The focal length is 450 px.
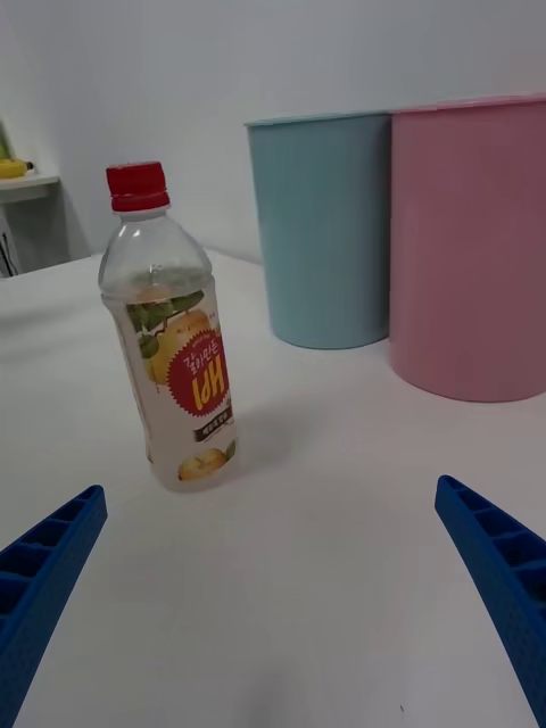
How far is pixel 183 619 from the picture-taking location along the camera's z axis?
234 millimetres

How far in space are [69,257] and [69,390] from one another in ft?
5.076

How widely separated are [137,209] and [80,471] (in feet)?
0.691

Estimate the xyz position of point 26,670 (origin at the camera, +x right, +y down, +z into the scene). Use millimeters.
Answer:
(-50, 62, 91)

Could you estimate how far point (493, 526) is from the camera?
12.1 centimetres

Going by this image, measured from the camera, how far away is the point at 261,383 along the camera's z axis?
0.437 m

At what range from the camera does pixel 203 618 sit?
0.765ft

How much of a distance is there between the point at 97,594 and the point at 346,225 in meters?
0.354

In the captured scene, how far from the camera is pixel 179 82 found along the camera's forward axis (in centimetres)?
78.7

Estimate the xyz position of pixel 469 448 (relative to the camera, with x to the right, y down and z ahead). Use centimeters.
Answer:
(14.9, 6.0, 32.9)

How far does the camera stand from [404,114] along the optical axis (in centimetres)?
32.2

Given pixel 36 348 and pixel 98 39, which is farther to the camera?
pixel 98 39

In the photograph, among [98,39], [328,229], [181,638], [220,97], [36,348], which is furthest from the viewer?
[98,39]

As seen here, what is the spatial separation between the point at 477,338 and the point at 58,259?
1.990 metres

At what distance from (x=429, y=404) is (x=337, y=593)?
19.8 centimetres

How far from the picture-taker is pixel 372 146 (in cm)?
38.6

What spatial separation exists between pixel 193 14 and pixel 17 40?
103.6 centimetres

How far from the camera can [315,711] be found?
0.192 metres

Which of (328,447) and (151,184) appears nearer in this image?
(151,184)

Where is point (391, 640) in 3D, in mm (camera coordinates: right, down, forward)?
(60, 133, 214)

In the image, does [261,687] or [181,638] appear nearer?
[261,687]

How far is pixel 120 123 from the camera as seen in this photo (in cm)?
102.7

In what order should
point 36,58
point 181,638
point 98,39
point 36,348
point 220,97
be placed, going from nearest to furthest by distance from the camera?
point 181,638, point 36,348, point 220,97, point 98,39, point 36,58
